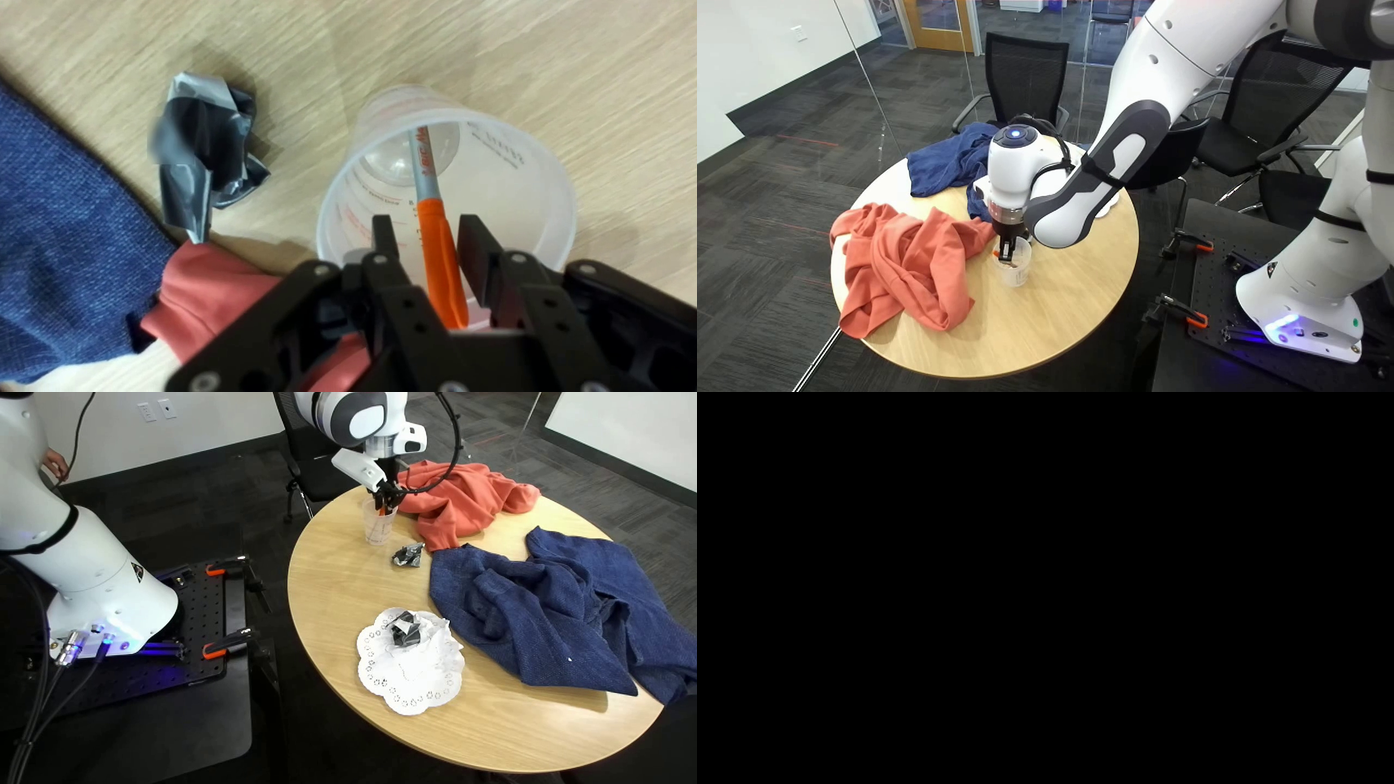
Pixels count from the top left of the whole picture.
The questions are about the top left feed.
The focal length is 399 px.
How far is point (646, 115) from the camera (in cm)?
24.1
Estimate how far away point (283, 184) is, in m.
0.254
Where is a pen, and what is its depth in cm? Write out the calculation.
Position in the image: (438, 251)
Endpoints: (419, 232), (449, 226)
Size in the image = √((449 - 419)² + (232 - 226)²) = 31 px
Physical size ≈ 1.4 cm
Distance from the camera = focal length × physical size / size in the image = 399 × 1.4 / 31 = 18.0 cm
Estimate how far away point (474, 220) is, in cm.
15.7
